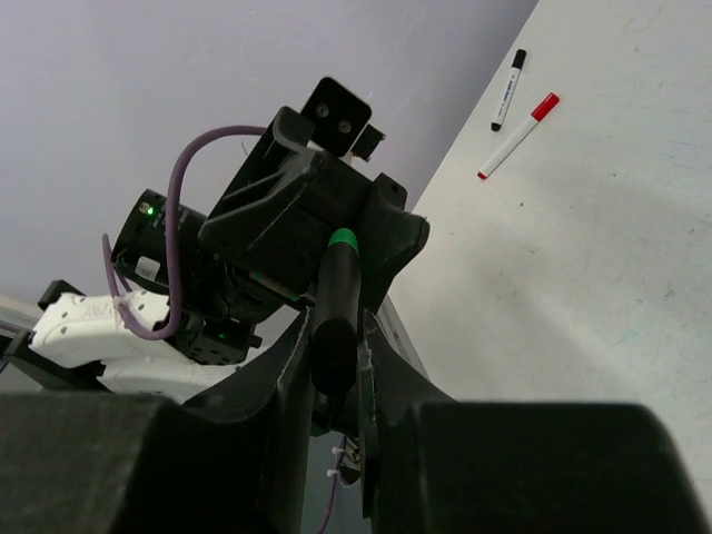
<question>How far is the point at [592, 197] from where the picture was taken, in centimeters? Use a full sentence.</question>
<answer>The point at [592, 197] appears at a camera distance of 37.5 cm.</answer>
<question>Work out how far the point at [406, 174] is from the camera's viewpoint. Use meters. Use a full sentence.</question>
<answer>From where the picture was taken, the point at [406, 174] is about 0.751 m away.</answer>
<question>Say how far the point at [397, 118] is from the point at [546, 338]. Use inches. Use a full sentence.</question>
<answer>The actual distance between the point at [397, 118] and the point at [546, 338] is close to 18.7 in.</answer>
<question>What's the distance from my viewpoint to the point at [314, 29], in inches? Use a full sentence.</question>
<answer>In camera coordinates, the point at [314, 29] has a depth of 25.0 in.</answer>
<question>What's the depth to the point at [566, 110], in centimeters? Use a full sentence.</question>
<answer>The range from the camera to the point at [566, 110] is 45.5 cm.</answer>
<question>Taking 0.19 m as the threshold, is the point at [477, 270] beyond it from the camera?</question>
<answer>Yep.</answer>
